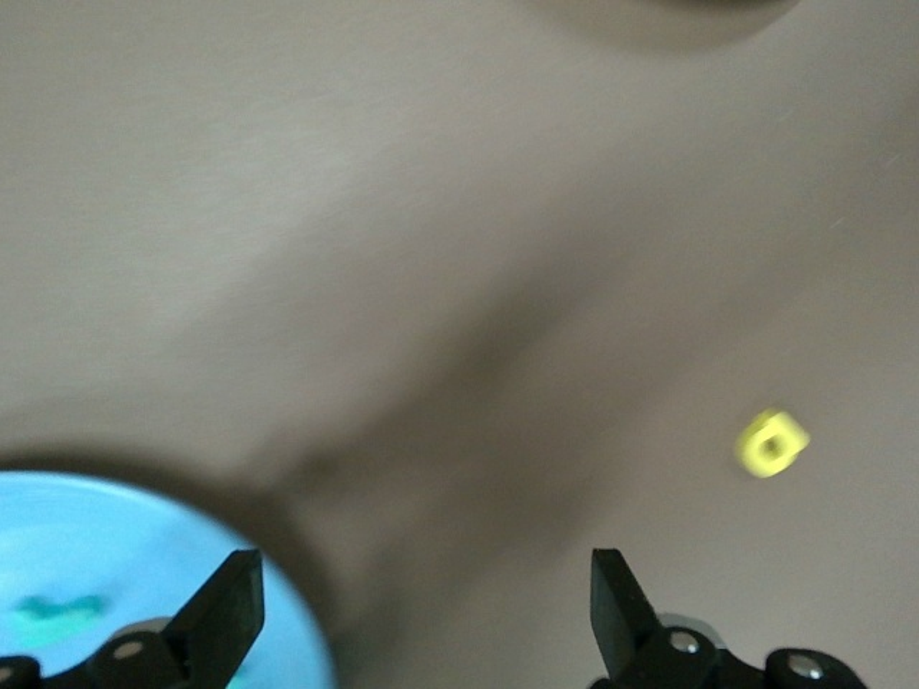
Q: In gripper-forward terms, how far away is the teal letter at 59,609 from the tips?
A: Estimated 1.3 in.
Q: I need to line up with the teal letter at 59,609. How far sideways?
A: 5.4 in left to line up with the teal letter at 59,609.
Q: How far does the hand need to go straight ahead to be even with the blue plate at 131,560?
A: About 1.4 in, forward only.
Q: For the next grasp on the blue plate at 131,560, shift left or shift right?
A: Looks like left.
